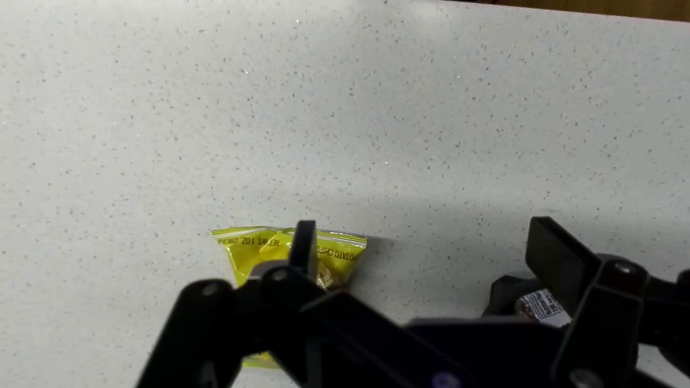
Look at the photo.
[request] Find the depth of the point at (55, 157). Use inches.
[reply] Roughly 13.9 inches from the viewpoint.
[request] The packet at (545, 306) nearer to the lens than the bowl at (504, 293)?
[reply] Yes.
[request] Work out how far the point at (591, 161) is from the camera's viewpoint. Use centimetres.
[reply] 33.2 centimetres, roughly.
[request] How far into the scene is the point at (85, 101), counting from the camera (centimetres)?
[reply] Approximately 34.2 centimetres.
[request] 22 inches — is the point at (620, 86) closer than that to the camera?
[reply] Yes.
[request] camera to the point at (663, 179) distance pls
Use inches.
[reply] 13.1 inches or so.
